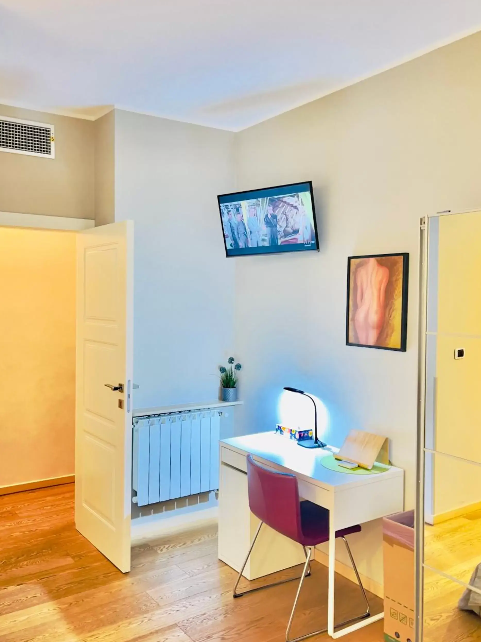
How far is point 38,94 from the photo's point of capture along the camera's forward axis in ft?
10.8

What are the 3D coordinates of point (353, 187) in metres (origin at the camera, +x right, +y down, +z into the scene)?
(0.62, -0.74, 3.11)

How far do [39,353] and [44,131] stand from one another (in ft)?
6.15

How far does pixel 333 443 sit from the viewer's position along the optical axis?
3.27 m

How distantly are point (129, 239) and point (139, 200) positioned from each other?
0.61 metres

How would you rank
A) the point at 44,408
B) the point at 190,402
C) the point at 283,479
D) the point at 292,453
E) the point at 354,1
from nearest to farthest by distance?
the point at 354,1 → the point at 283,479 → the point at 292,453 → the point at 190,402 → the point at 44,408

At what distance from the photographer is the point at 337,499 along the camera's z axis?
2.63 meters

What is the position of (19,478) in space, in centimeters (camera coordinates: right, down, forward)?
(-177, 126, 456)

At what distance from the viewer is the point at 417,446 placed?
91.8 inches

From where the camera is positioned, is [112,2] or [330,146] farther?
[330,146]

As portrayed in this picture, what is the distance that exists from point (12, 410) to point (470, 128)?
3.81 meters

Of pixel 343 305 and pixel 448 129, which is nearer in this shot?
pixel 448 129

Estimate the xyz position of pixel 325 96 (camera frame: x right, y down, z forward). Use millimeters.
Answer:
(496, -1299, 3265)

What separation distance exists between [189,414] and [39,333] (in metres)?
1.61

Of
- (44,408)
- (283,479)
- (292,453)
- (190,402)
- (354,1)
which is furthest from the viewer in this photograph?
(44,408)

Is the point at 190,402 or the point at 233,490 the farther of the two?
the point at 190,402

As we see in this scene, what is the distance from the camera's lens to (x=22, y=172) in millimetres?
3447

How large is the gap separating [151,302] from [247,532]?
155 cm

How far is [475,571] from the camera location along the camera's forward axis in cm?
209

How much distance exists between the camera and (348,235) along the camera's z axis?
315 cm

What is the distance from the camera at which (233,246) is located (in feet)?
12.7

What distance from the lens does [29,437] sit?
459cm

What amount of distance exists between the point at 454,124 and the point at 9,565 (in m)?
3.35
